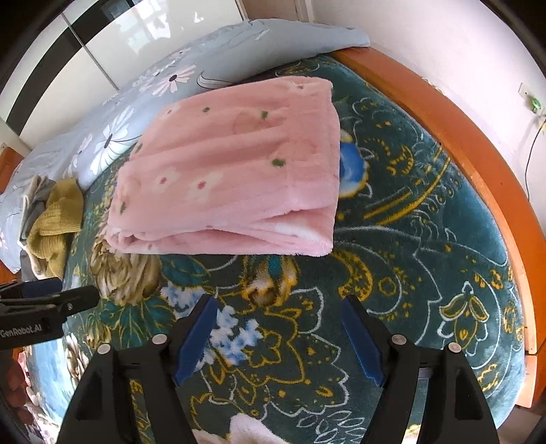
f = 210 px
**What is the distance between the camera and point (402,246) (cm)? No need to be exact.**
18 cm

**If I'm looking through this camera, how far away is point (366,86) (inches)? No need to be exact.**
10 in

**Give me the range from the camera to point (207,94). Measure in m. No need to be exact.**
0.22 m

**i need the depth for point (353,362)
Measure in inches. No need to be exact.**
6 in

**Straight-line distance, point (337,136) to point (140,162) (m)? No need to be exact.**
0.23 m

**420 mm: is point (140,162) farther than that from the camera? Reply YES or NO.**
NO

